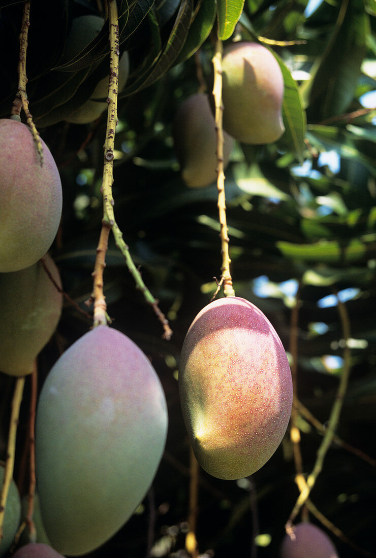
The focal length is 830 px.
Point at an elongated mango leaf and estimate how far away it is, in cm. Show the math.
Pixel: (292, 113)
Endpoints: (277, 55), (299, 161)
Apparent size = sqrt((299 - 277)^2 + (161 - 55)^2) = 108 px
True size ≈ 9.4 cm
Distance from the camera = focal length * true size / apparent size = 830 * 9.4 / 108 = 72.2 cm
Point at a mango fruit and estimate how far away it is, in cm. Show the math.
Pixel: (234, 388)
Endpoints: (230, 298), (237, 477)
Apparent size = sqrt((237 - 230)^2 + (477 - 298)^2) = 179 px
True size ≈ 10.5 cm
Distance from the camera = focal length * true size / apparent size = 830 * 10.5 / 179 = 48.7 cm
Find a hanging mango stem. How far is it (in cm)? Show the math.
Pixel: (220, 174)
Endpoints: (216, 40), (225, 295)
Apparent size = sqrt((225 - 216)^2 + (295 - 40)^2) = 255 px
True size ≈ 17.0 cm
Distance from the camera = focal length * true size / apparent size = 830 * 17.0 / 255 = 55.3 cm
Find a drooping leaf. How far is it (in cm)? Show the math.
Pixel: (256, 182)
Endpoints: (234, 169), (285, 199)
Apparent size = sqrt((285 - 234)^2 + (199 - 169)^2) = 59 px
True size ≈ 6.7 cm
Distance from the camera = focal length * true size / apparent size = 830 * 6.7 / 59 = 94.3 cm
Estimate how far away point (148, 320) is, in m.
0.89
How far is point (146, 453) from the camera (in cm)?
47.2
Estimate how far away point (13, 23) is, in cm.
57.4
